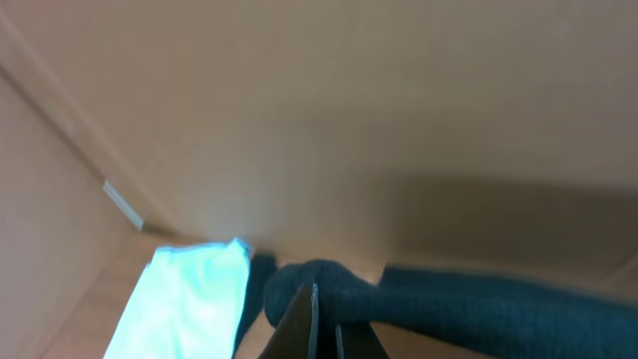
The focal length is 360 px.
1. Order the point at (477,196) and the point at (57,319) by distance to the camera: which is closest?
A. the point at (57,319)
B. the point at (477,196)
B. the point at (477,196)
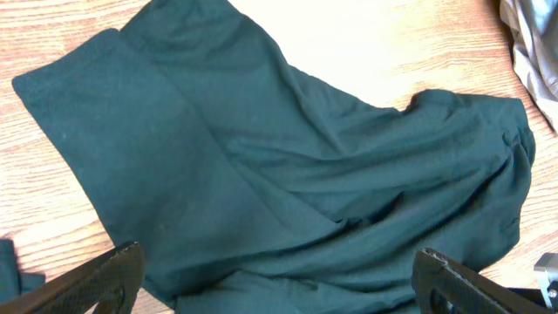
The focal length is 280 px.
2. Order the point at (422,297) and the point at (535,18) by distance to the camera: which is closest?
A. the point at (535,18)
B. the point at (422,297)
B. the point at (422,297)
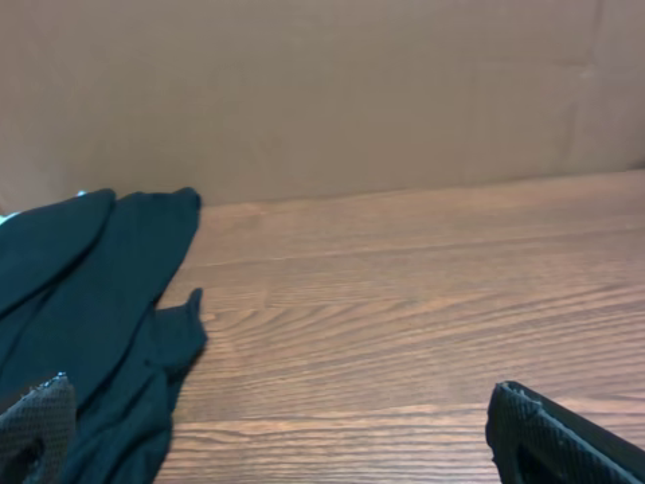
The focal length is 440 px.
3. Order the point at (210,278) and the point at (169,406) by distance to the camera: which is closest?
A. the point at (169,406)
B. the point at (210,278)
A. the point at (169,406)
